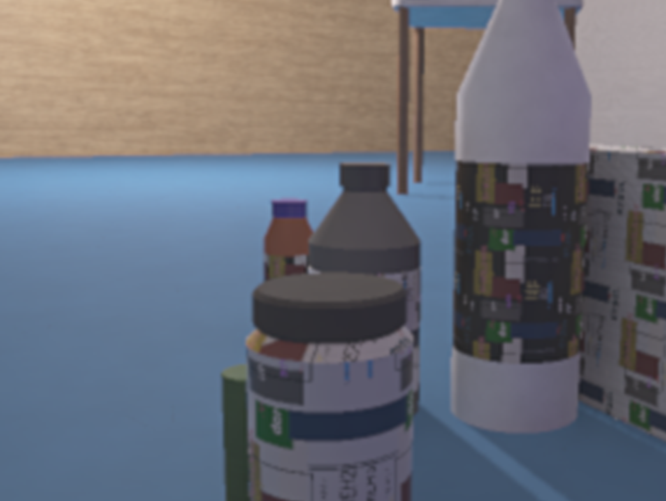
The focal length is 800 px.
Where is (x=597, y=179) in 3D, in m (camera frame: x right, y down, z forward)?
(0.155, -0.042, 0.457)

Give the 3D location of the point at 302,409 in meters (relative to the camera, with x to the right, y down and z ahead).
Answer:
(-0.010, 0.054, 0.275)

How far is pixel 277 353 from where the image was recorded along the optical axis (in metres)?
0.278

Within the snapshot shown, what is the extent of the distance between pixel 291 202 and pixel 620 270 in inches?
11.59

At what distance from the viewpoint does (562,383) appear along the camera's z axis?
1.444 ft

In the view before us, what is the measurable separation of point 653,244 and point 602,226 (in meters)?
0.042

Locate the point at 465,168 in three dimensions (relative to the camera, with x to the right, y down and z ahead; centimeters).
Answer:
(7.4, -4.6, 43.9)

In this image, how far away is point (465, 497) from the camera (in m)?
0.365

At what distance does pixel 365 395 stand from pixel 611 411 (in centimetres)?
24.3

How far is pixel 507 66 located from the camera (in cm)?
41.8

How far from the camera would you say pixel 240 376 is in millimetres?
340

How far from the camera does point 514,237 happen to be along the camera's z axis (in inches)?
16.65

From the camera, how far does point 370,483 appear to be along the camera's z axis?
0.922 ft

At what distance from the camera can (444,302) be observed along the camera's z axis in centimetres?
76.6

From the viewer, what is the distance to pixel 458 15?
1.940 metres
